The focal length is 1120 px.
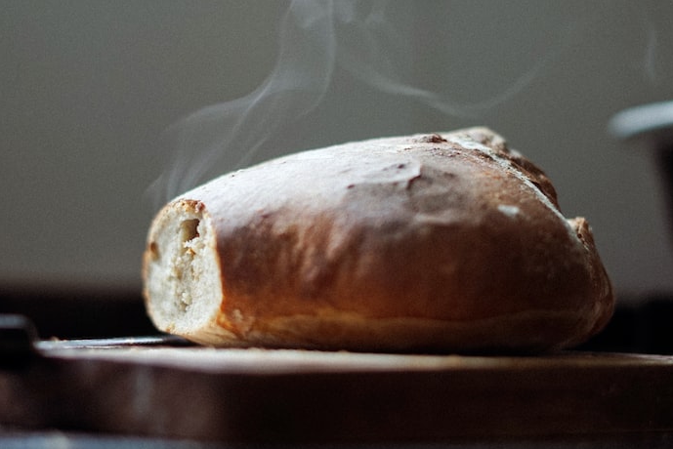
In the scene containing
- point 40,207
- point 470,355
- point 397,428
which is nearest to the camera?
point 397,428

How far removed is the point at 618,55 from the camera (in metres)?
1.64

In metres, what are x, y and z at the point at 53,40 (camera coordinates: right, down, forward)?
(-0.40, -0.26, 1.58)

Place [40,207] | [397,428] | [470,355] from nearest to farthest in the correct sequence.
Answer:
[397,428], [470,355], [40,207]

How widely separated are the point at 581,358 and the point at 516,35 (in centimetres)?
107

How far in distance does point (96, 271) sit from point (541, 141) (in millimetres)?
662

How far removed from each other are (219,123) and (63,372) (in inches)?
40.7

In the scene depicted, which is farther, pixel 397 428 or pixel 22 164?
pixel 22 164

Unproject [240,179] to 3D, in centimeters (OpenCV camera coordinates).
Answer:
(-6, -3, 72)

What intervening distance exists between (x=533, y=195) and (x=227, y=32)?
1007 millimetres

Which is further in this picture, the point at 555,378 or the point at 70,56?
the point at 70,56

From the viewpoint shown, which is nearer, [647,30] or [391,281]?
[391,281]

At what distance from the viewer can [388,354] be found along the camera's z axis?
0.63 meters

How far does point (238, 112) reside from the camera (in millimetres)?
1594

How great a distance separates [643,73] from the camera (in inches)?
64.4

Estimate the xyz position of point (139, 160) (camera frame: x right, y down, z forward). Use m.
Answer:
(-0.28, -0.09, 1.59)

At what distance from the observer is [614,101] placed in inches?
64.3

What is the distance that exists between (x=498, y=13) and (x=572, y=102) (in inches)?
6.7

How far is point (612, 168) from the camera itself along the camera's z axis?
5.37 feet

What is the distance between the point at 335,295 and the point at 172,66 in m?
1.05

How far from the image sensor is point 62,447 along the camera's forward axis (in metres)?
0.46

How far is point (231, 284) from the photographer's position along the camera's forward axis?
66 centimetres

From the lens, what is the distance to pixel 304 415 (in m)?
0.51
